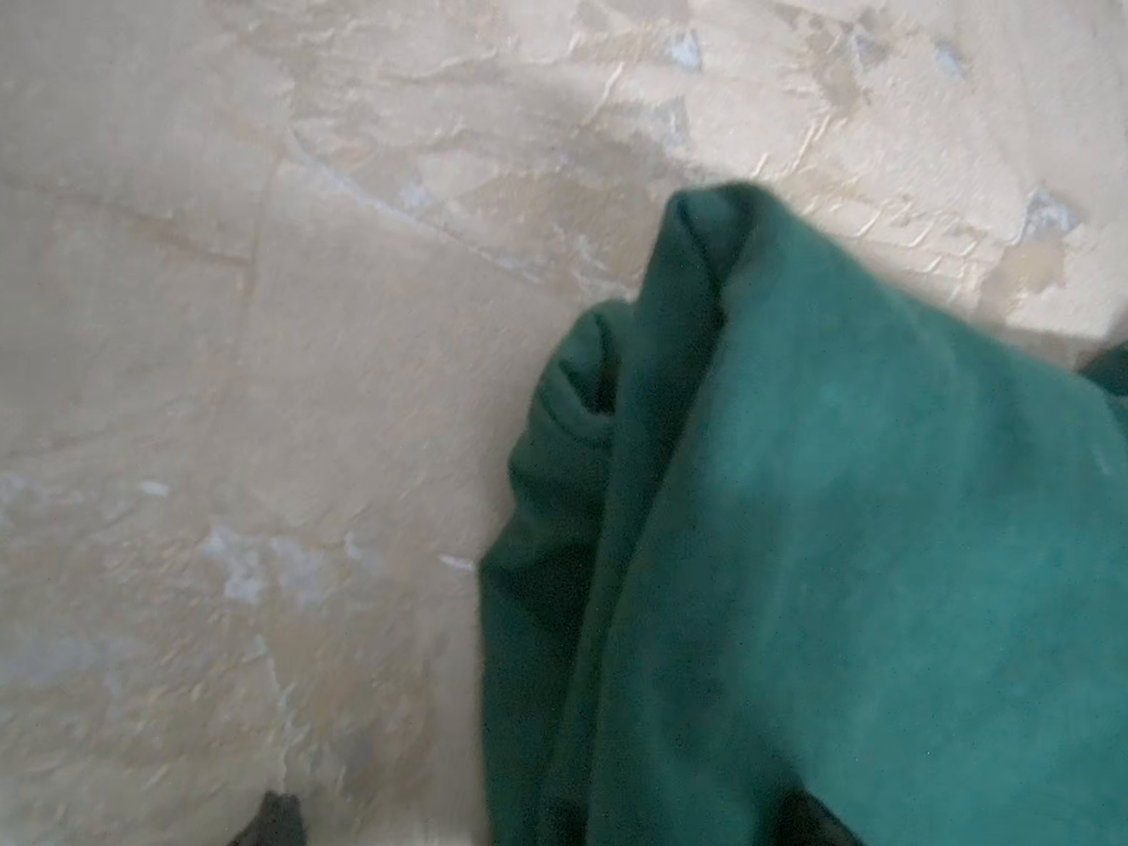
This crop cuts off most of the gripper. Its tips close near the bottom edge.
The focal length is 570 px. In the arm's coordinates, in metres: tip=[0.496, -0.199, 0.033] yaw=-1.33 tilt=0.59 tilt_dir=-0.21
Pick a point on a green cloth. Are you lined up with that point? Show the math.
Green cloth: at (895, 568)
Where the gripper would land: (533, 809)
Offset right in the image ≈ 0.060 m
Offset up in the image ≈ 0.039 m
Image right, in the arm's axes = (cos(yaw), sin(yaw)) = (cos(-1.33), sin(-1.33)) = (0.238, -0.971)
Image up, in the arm's axes = (-sin(yaw), cos(yaw)) = (0.971, 0.238)
Move = offset right · image right + offset up · image up = 0.060 · (0.238, -0.971) + 0.039 · (0.971, 0.238) = (0.052, -0.049) m
Target = tip + move = (0.496, -0.199) + (0.052, -0.049) = (0.548, -0.248) m
Length of the move = √(0.052² + (-0.049)²) = 0.071 m
Lined up (within 0.02 m)? 0.071 ≥ 0.02, so no
